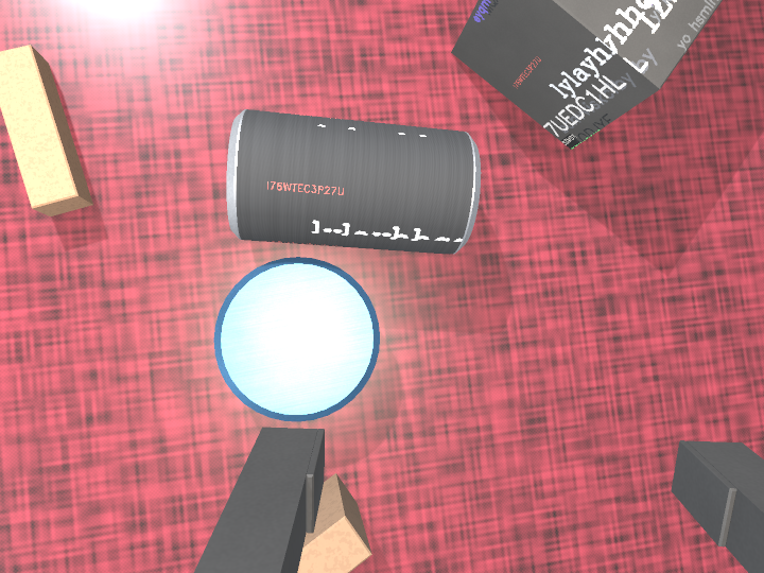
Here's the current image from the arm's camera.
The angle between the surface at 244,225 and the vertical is 28°.
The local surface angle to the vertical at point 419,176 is 86°.
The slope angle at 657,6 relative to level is 0°.
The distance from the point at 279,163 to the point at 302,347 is 9cm.
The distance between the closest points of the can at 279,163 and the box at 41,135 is 8cm.
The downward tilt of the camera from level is 81°.
